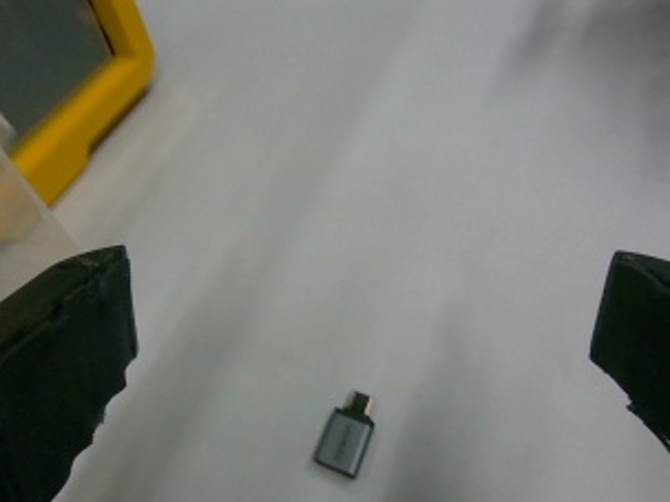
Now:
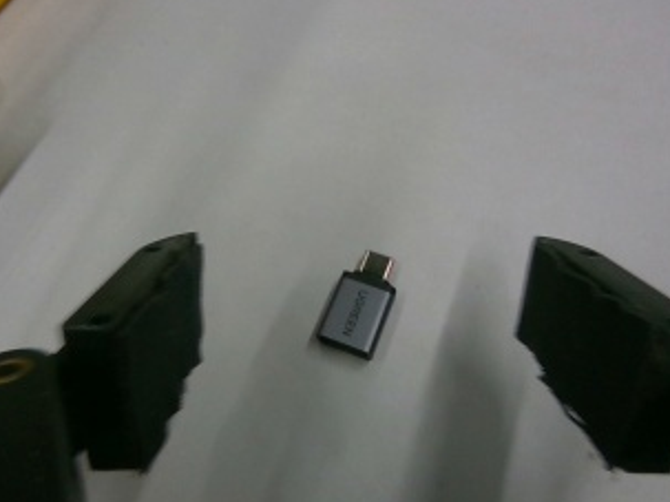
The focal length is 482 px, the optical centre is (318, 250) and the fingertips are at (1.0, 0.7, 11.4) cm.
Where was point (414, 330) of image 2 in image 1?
[390, 456]
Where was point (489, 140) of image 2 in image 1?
[448, 300]
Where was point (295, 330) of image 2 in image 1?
[297, 454]
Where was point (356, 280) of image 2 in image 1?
[344, 415]
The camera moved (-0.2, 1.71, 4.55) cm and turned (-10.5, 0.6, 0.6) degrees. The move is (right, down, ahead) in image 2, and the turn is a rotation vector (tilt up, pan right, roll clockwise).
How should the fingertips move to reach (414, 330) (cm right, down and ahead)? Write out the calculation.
Same point in image 1: (390, 456)
Lens distortion: small
Without the rotation = (390, 456) rotated by (10.5, -0.6, -0.6) degrees = (382, 357)
Disparity in x = 382 - 414 = -32 px
Pixels from centre = 382 - 318 = 64 px
Depth = (focal length * move right - pixels from centre * move ahead) / disparity = (482 * (-0.2) - 64 * 4.55) / (-32) = (-96.4 - 291.2) / (-32) = -387.6 / (-32) = 12.1 cm
Right of the camera = (x - centre x) * depth / focal length = (414 - 318) * 12.1 / 482 = 2.4 cm
Down from the camera = (y - centre y) * depth / focal length = (330 - 250) * 12.1 / 482 = 2.0 cm
Offset = (right, down, depth) - fingertips = (2.4, 2.0, 12.1) - (1.0, 0.7, 11.4) = (1.4, 1.3, 0.7) cm
Would closing now pinch that exact spot? maybe
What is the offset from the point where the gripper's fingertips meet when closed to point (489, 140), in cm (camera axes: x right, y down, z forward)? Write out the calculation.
Same point in image 1: (448, 300)
Lens distortion: small
Without the rotation = (448, 300) rotated by (10.5, -0.6, -0.6) degrees = (442, 210)
Disparity in y = 210 - 140 = 70 px
Pixels from centre = 210 - 250 = -40 px
Depth = (focal length * move down - pixels from centre * move ahead) / disparity = (482 * 1.71 - (-40) * 4.55) / 70 = (824.22 - (-182)) / 70 = 1006.22 / 70 = 14.4 cm
Right of the camera = (x - centre x) * depth / focal length = (489 - 318) * 14.4 / 482 = 5.1 cm
Down from the camera = (y - centre y) * depth / focal length = (140 - 250) * 14.4 / 482 = -3.3 cm
Offset = (right, down, depth) - fingertips = (5.1, -3.3, 14.4) - (1.0, 0.7, 11.4) = (4.1, -4.0, 3.0) cm
Would closing now pinch that exact spot? no
